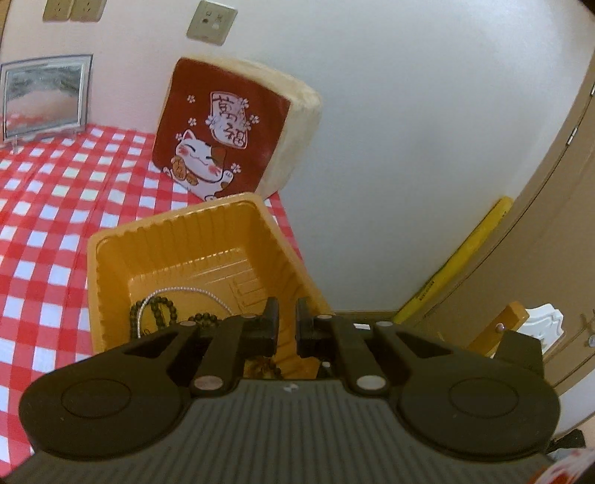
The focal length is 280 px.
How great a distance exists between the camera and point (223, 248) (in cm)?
34.3

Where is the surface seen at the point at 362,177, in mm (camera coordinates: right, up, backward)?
(216, 178, -805)

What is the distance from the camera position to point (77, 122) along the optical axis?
41.3 cm

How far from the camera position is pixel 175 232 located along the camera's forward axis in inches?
11.74

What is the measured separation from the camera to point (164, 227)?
28.8cm

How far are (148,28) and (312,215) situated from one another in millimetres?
691

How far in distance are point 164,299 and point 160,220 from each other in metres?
0.087

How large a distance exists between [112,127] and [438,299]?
1.556 m

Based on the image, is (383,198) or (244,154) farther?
(383,198)

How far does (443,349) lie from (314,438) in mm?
51

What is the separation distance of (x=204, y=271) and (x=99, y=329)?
0.504 feet

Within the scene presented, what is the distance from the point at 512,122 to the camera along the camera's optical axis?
775mm

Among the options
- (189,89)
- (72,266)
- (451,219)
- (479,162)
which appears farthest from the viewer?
(451,219)

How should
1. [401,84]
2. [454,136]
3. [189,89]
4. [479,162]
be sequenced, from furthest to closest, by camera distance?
[479,162], [454,136], [401,84], [189,89]

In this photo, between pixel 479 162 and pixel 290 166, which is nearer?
pixel 290 166

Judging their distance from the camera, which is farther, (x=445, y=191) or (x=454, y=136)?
(x=445, y=191)

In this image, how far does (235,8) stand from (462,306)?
1506mm

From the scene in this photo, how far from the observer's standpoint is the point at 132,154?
0.469 m

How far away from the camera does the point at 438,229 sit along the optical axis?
3.591ft

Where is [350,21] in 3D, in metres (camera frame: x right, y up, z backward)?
(0.136, 0.490, -0.484)

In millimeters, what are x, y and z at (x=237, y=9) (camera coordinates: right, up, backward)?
(-108, 466, -421)

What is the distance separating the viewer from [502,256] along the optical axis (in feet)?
3.346

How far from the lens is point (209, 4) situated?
396 millimetres
